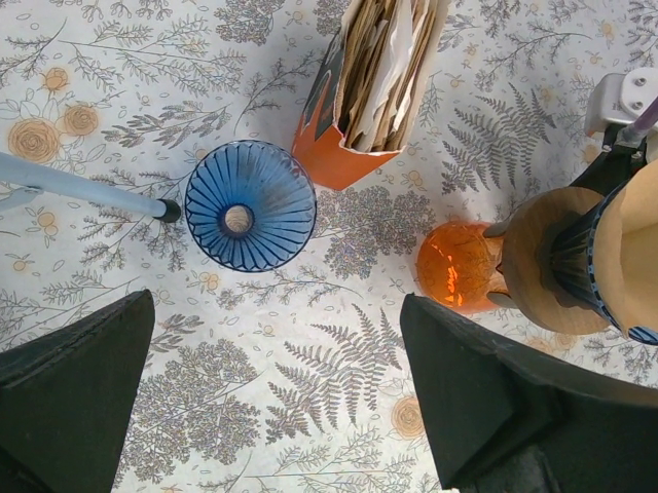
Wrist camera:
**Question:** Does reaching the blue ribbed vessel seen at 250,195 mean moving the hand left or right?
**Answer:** left

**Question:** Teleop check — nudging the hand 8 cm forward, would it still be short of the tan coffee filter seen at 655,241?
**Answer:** yes

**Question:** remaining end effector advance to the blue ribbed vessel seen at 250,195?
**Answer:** 19.4 cm

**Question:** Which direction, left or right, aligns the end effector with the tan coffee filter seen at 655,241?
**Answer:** right

